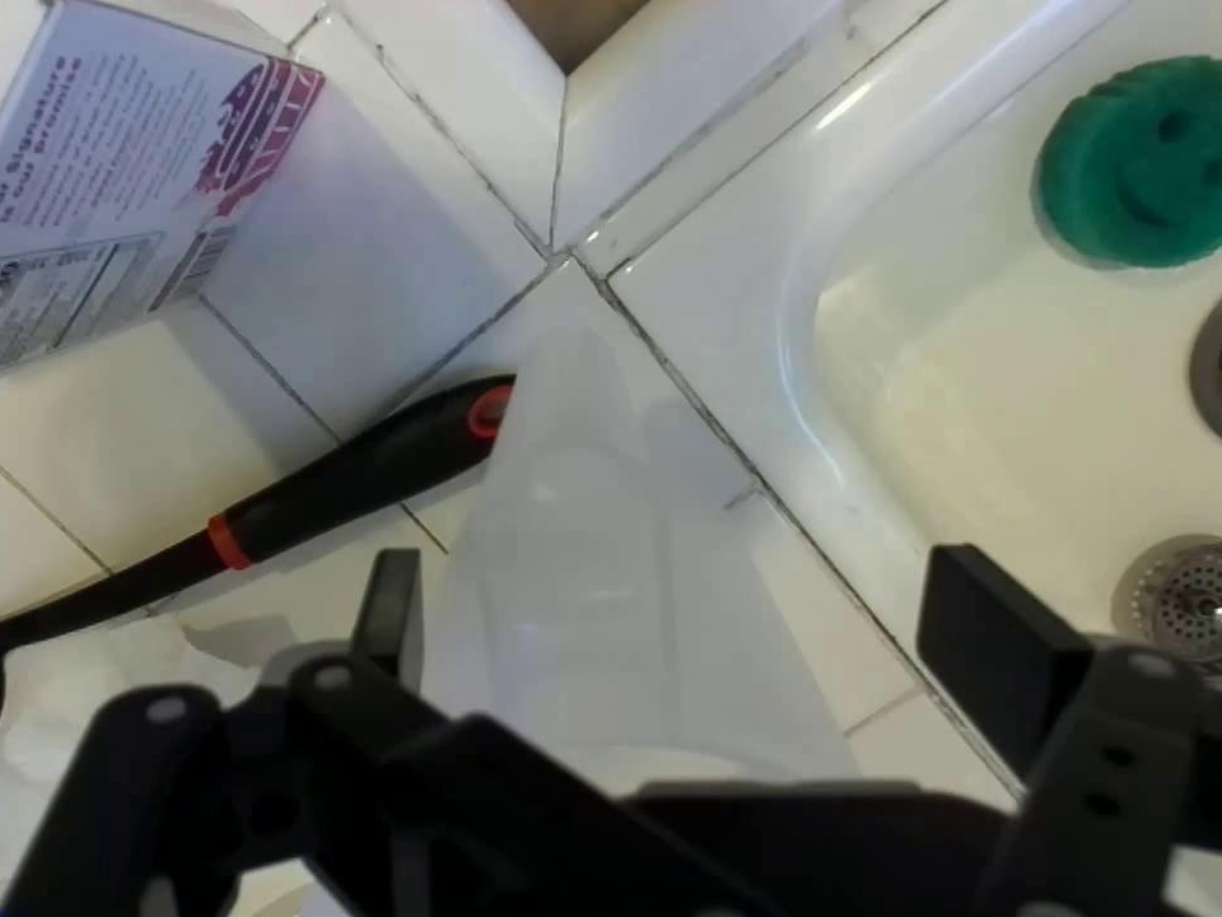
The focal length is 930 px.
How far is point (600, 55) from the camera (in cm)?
31.1
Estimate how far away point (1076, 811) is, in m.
0.084
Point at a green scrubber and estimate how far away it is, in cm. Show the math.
Position in the image: (1161, 157)
Edges: (1129, 70), (1199, 256)
Span in pixels = sqrt((1199 - 1129)**2 + (256 - 70)**2) = 199 px
Real span ~ 9.9 cm
Distance from the camera = focal length * real span / span in pixels = 930 * 9.9 / 199 = 46.3 cm
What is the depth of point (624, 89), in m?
0.307
